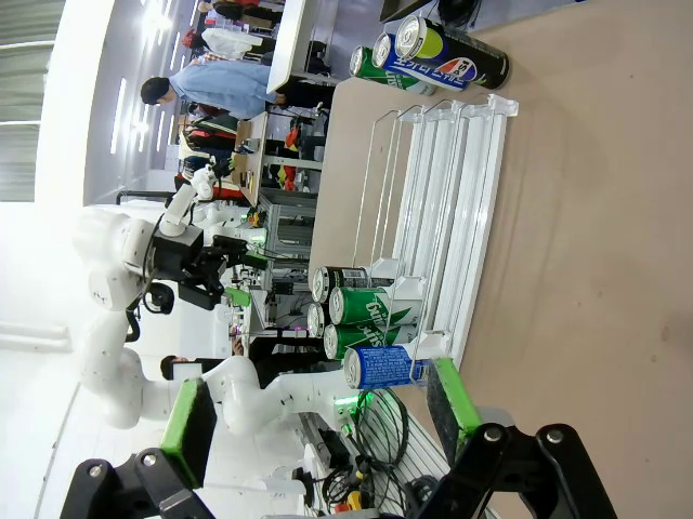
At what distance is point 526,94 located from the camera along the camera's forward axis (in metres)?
0.398

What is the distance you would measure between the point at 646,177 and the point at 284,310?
3416 millimetres

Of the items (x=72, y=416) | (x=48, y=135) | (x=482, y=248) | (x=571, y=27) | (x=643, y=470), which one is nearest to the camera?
(x=643, y=470)

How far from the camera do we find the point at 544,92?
37.2cm

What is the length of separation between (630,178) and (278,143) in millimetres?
3865

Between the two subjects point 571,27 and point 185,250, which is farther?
point 185,250

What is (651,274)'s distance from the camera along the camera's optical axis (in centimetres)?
26.2

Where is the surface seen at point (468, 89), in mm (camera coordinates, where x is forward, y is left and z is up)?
(500, -169, 251)

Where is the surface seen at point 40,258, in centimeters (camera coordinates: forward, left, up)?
(328.7, 325.4, 9.0)

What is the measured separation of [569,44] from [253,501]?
8.175ft

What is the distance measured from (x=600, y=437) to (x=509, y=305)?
18.4 centimetres

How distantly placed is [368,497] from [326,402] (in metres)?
0.313

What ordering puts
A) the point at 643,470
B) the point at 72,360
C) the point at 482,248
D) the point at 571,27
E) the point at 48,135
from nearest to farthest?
the point at 643,470 → the point at 571,27 → the point at 482,248 → the point at 48,135 → the point at 72,360

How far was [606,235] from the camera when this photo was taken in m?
0.306

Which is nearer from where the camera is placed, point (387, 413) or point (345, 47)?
point (387, 413)

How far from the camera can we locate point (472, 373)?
475 millimetres

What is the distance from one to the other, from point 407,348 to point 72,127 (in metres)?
4.240

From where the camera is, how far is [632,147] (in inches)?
10.84

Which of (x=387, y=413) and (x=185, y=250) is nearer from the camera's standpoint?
(x=185, y=250)

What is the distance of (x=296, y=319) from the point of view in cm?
358.6

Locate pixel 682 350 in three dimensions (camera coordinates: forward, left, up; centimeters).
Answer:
(22.7, -26.6, -6.6)

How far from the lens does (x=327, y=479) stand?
45.02 inches

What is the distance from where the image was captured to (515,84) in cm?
41.2
